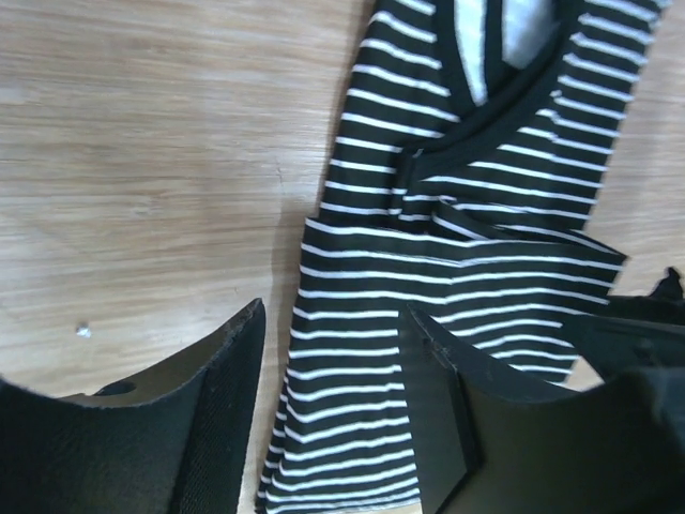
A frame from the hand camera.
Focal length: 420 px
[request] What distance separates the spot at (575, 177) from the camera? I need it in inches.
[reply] The spot at (575, 177) sits about 9.0 in away.
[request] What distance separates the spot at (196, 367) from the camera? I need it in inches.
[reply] The spot at (196, 367) sits about 3.4 in away.
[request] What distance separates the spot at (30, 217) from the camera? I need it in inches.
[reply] The spot at (30, 217) sits about 5.6 in away.
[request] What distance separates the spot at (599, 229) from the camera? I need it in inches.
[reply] The spot at (599, 229) sits about 10.6 in away.
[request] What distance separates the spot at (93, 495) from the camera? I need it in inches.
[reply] The spot at (93, 495) sits about 2.0 in away.
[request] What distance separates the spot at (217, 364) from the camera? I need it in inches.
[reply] The spot at (217, 364) sits about 3.5 in away.
